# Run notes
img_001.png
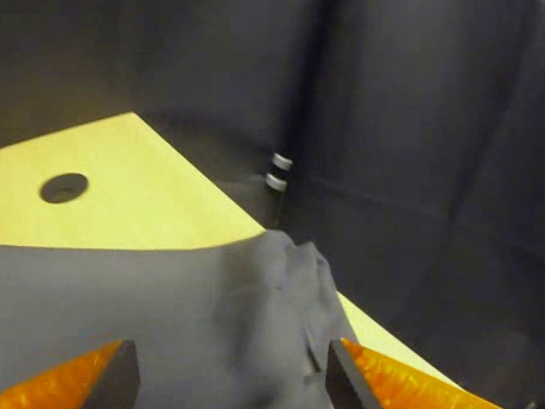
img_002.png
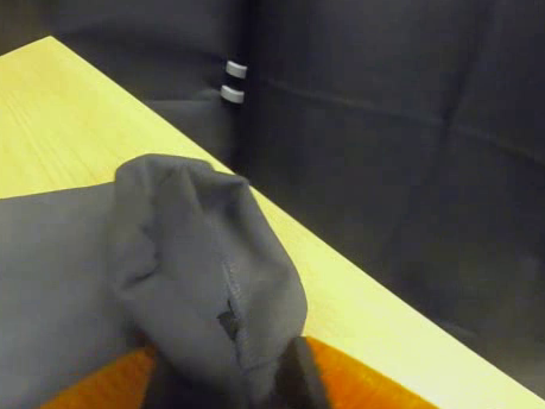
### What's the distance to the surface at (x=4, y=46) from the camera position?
12.0 inches

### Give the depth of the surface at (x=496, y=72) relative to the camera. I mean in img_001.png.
15.6 inches

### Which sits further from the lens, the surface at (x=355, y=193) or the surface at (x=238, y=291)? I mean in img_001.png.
the surface at (x=355, y=193)

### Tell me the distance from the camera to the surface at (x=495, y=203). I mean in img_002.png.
17.4 inches

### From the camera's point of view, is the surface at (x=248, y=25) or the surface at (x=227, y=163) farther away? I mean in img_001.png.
the surface at (x=227, y=163)

